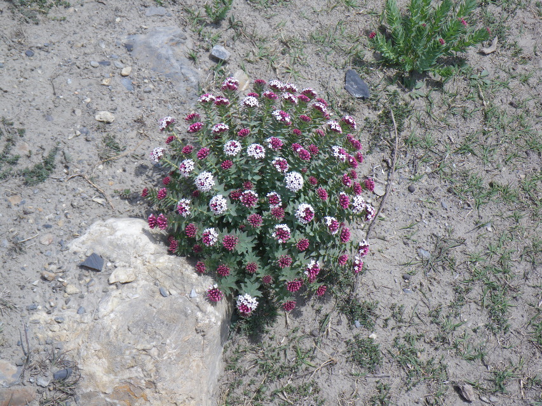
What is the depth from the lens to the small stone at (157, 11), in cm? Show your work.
Opposite edges: (145, 12), (167, 11)
Physical size parallel to the image plane ~ 5.2 cm
Apparent size = sqrt((167 - 145)**2 + (12 - 11)**2) = 22 px
Focal length ~ 970 px
Distance from the camera = focal length * physical size / apparent size = 970 * 5.2 / 22 = 229.3 cm
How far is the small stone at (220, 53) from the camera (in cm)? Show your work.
Opposite edges: (211, 49), (230, 57)
Physical size parallel to the image plane ~ 4.6 cm
Apparent size = sqrt((230 - 211)**2 + (57 - 49)**2) = 21 px
Distance from the camera = focal length * physical size / apparent size = 970 * 4.6 / 21 = 212.5 cm
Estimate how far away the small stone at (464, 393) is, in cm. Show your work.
Opposite edges: (464, 383), (469, 402)
Physical size parallel to the image plane ~ 3.5 cm
Apparent size = sqrt((469 - 464)**2 + (402 - 383)**2) = 20 px
Distance from the camera = focal length * physical size / apparent size = 970 * 3.5 / 20 = 169.8 cm
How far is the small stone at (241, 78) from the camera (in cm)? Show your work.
Opposite edges: (237, 69), (245, 89)
Physical size parallel to the image plane ~ 4.7 cm
Apparent size = sqrt((245 - 237)**2 + (89 - 69)**2) = 22 px
Distance from the camera = focal length * physical size / apparent size = 970 * 4.7 / 22 = 207.2 cm
